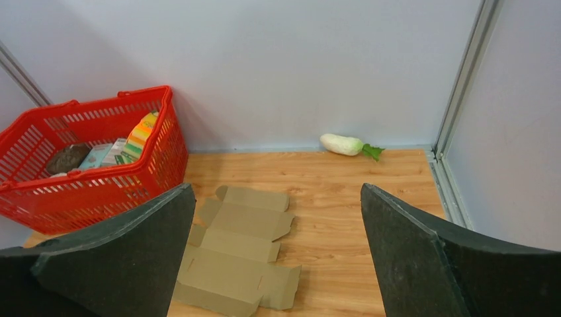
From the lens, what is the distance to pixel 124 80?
2.638ft

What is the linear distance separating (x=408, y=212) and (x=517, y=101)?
0.56 meters

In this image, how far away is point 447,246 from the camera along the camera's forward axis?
0.07m

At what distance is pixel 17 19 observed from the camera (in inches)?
28.13

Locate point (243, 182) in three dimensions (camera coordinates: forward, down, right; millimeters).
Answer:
(818, 74, -97)

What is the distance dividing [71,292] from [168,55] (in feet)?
2.52

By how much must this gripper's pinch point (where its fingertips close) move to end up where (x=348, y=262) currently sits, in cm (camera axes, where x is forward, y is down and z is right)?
(46.3, 21.1, 15.9)

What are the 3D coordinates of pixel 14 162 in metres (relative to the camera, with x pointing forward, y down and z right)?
(0.745, 0.016, -0.698)

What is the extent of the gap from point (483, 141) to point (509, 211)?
0.16 meters

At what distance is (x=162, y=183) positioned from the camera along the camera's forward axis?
69.5 cm

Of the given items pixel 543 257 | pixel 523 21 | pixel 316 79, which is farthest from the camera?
pixel 316 79

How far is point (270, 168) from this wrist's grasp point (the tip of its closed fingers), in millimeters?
694

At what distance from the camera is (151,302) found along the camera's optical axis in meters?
0.10

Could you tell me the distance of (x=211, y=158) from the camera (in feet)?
2.99

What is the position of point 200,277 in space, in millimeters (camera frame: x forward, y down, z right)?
(636, 273, -173)

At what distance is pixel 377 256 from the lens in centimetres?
12.3

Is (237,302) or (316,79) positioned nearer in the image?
(237,302)

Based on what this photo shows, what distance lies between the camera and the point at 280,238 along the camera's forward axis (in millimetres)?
677

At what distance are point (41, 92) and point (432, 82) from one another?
112.8 centimetres

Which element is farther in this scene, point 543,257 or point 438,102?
point 438,102

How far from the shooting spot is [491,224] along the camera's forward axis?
573mm

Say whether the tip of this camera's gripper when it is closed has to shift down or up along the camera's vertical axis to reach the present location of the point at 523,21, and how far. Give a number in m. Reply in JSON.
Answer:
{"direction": "up", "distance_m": 0.249}

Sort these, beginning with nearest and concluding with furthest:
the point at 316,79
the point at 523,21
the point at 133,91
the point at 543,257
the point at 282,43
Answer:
the point at 543,257 < the point at 523,21 < the point at 282,43 < the point at 316,79 < the point at 133,91

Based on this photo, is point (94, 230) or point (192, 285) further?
point (192, 285)

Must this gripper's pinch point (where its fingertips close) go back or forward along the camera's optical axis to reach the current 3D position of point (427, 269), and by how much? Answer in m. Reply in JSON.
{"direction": "back", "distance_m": 0.067}

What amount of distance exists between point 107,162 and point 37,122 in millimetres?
245

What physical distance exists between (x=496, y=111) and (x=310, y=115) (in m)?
0.42
